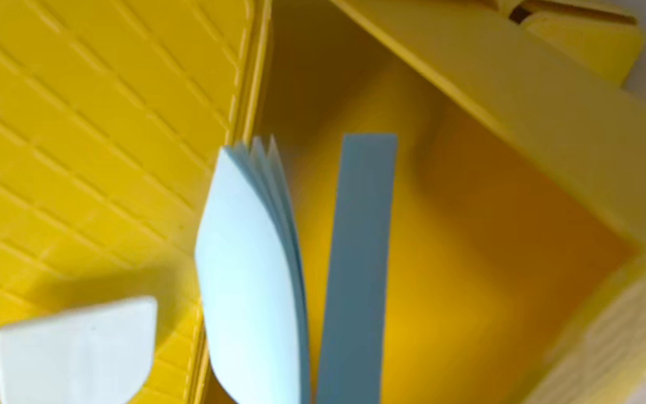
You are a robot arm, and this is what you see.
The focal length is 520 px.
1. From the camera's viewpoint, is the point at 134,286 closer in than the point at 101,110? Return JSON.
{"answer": false}
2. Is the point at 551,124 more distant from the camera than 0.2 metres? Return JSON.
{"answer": false}
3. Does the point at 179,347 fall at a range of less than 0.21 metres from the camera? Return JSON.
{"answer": true}
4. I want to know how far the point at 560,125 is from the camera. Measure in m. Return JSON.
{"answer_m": 0.086}
